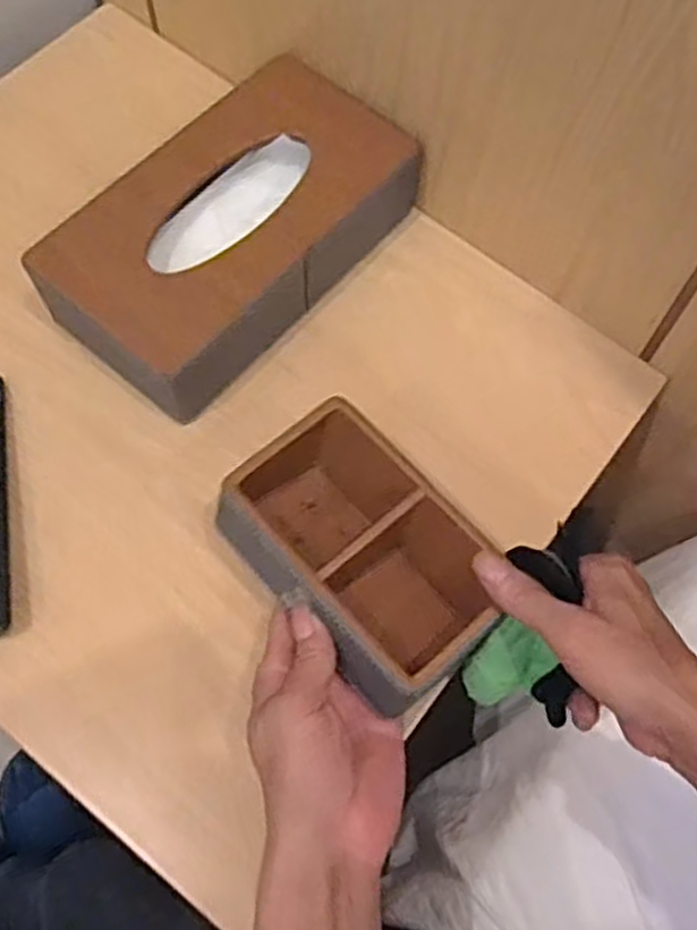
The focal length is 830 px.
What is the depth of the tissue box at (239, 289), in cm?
57.2
